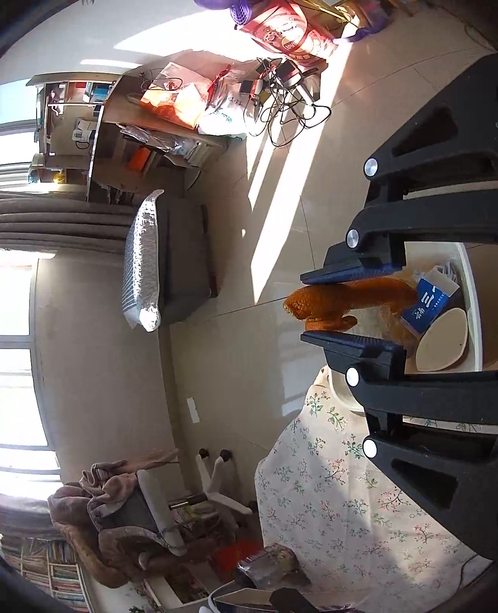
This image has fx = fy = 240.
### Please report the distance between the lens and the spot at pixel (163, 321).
1336 millimetres

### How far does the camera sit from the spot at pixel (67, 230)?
1133 millimetres

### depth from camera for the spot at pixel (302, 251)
706 millimetres

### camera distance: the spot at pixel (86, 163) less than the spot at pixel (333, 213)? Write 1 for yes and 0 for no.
0

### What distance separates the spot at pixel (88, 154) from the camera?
1148 millimetres

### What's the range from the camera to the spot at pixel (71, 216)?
1130 millimetres

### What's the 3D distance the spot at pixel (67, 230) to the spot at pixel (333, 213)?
1537 millimetres

